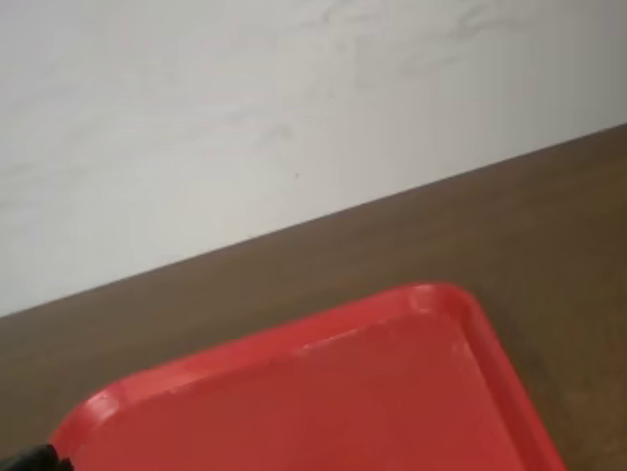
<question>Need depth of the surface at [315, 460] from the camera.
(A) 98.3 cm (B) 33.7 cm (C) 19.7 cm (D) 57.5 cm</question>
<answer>(B)</answer>
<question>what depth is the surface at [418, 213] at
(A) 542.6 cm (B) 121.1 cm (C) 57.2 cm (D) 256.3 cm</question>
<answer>(C)</answer>
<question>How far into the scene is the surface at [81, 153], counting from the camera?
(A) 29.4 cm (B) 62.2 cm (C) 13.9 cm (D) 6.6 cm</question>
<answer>(B)</answer>
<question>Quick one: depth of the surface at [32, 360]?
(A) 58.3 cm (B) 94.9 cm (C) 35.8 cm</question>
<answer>(A)</answer>
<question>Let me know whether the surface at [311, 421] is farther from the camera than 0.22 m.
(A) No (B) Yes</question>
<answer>(B)</answer>
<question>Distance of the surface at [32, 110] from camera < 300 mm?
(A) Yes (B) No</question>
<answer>(B)</answer>
